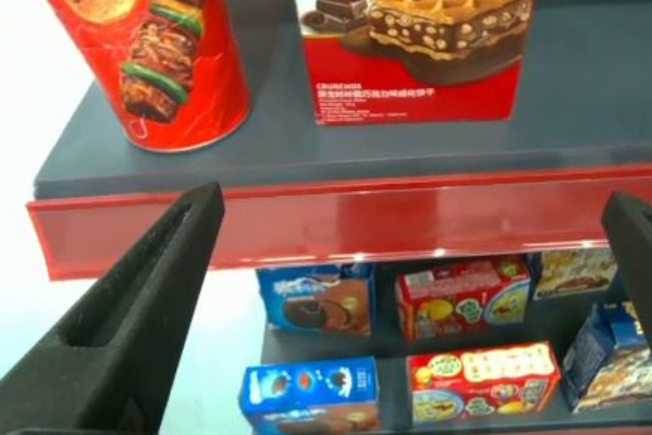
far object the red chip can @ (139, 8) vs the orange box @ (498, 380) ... the orange box
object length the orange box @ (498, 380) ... 144 mm
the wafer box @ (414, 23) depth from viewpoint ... 189 mm
